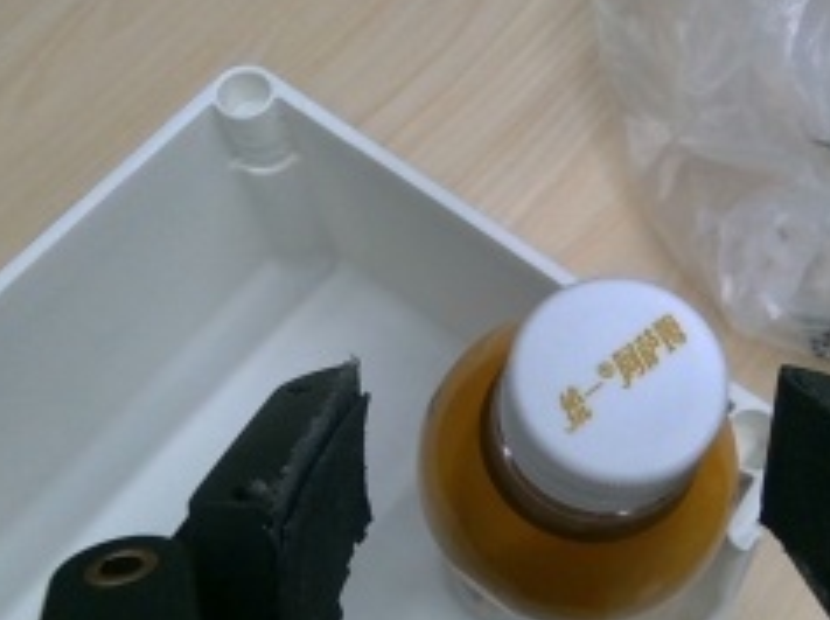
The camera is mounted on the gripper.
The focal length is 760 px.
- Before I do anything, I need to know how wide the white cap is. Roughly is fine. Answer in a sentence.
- A gripper closing on the white cap needs an opening of about 28 millimeters.
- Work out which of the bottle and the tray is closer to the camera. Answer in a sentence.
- In the comparison between the bottle and the tray, the closer to the camera is the bottle.
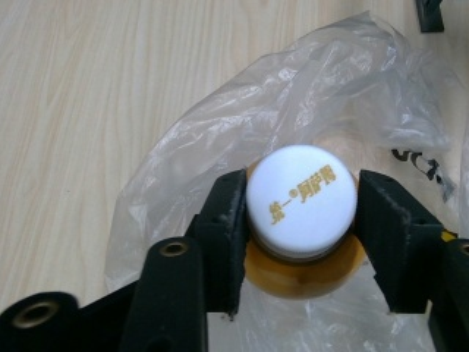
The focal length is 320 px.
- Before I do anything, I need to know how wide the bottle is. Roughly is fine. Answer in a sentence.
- A gripper closing on the bottle needs an opening of about 28 millimeters.
